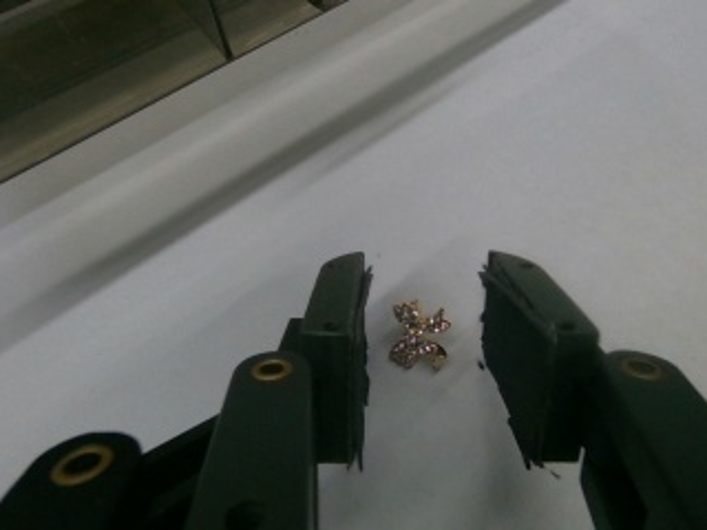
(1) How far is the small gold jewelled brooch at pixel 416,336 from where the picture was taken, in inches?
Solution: 4.7 in
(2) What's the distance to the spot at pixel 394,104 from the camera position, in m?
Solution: 0.155 m
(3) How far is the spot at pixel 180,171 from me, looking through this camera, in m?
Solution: 0.148 m
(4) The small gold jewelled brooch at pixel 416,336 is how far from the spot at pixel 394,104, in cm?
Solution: 7.8 cm
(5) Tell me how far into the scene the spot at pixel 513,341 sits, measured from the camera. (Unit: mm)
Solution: 81 mm
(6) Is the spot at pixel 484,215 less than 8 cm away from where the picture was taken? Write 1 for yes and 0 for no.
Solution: 0
